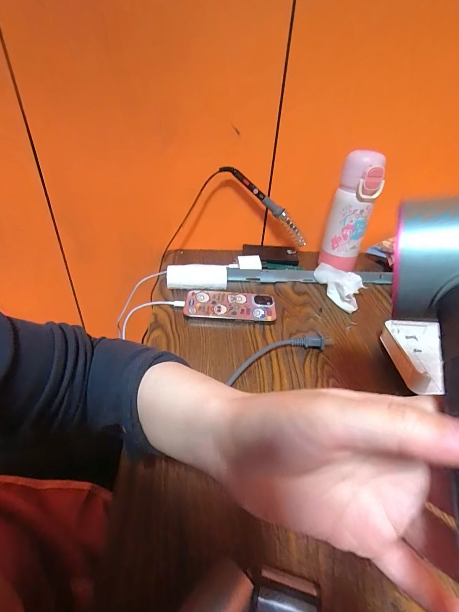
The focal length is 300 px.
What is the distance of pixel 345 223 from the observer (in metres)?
0.518

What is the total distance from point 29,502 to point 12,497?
0.021m

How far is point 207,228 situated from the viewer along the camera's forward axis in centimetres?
62.1

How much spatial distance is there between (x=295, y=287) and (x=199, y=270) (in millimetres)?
176

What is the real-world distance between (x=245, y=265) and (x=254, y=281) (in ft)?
0.124

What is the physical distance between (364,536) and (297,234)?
0.539 meters

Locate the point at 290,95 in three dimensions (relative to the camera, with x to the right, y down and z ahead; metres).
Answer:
(0.110, -0.383, 0.542)

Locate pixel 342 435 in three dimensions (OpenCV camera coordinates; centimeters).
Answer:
(3.9, 4.4, 10.3)

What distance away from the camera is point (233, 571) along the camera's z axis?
0.199 metres

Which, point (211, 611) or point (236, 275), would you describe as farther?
point (236, 275)

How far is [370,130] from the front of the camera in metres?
0.712

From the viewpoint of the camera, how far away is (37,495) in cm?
38.2

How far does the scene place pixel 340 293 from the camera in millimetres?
500

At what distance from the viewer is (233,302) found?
48.2 centimetres

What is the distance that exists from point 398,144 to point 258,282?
22.30 inches

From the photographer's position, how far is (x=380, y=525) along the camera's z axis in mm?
124

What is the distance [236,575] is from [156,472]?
0.113 m

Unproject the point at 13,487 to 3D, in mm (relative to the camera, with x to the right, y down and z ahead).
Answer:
(-271, 229, 376)

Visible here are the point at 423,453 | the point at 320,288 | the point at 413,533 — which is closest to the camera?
the point at 423,453

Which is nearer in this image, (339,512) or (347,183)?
(339,512)

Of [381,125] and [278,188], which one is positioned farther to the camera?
[278,188]

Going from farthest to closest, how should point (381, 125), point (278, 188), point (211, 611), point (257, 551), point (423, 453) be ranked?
point (278, 188)
point (381, 125)
point (257, 551)
point (211, 611)
point (423, 453)

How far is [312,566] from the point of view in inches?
9.14
